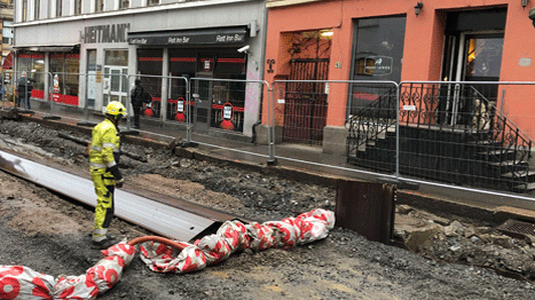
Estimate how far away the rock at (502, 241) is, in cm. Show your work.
Endpoints: (490, 237), (514, 244)
Actual size: about 32.7 cm
Apparent size = sqrt((514 - 490)^2 + (244 - 237)^2) = 25 px
Focal length: about 550 px
Distance from the camera = focal length * actual size / apparent size = 550 * 32.7 / 25 = 719.4 cm
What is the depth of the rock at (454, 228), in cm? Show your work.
Endpoints: (443, 228), (464, 228)
Actual size: about 29.0 cm
Apparent size = 464 - 443 = 21 px
Distance from the camera = focal length * actual size / apparent size = 550 * 29.0 / 21 = 759.5 cm
